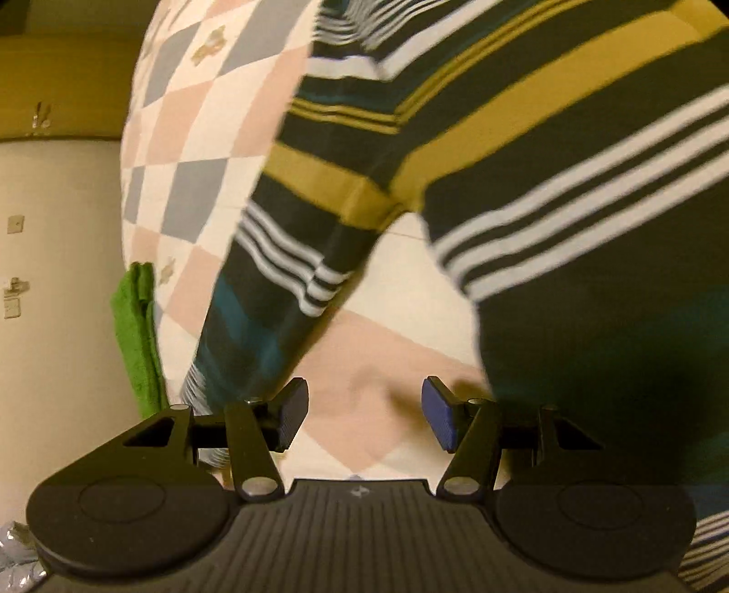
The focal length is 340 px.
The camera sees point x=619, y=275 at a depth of 112mm.
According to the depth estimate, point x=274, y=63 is 277mm from the camera.
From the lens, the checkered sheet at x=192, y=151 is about 393mm away.
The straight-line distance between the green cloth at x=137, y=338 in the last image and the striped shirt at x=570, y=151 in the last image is 643mm.
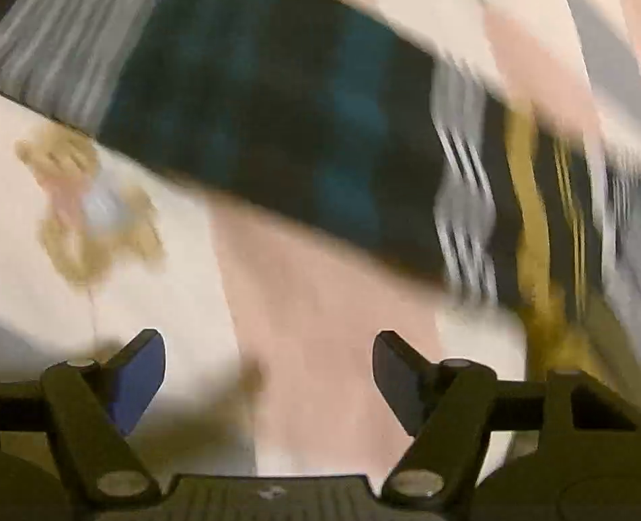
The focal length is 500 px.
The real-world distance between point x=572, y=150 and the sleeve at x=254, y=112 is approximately 257mm.
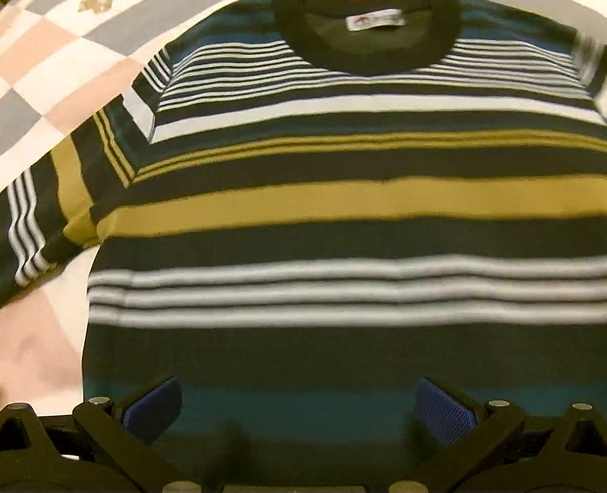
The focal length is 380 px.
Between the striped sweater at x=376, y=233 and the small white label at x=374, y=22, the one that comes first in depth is the striped sweater.
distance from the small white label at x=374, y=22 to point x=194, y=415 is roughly 347mm
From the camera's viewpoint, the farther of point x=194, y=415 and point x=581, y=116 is point x=581, y=116.
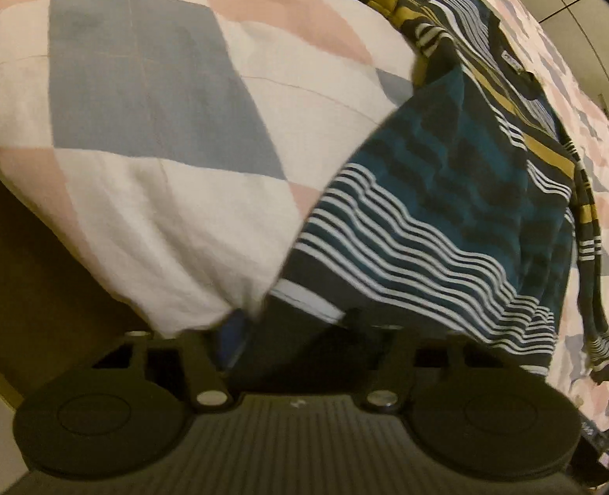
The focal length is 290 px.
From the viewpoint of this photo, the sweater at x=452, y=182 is 204mm away.
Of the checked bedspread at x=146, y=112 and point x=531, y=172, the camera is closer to the checked bedspread at x=146, y=112.
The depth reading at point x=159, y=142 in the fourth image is 133mm.
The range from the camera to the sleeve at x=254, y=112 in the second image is 215mm.
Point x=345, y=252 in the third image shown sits 225mm from the camera.
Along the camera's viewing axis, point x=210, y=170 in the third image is 267mm out.
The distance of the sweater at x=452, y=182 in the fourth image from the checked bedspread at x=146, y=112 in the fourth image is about 217mm.
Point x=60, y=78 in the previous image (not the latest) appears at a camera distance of 392mm.
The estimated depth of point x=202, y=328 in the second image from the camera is 195mm.
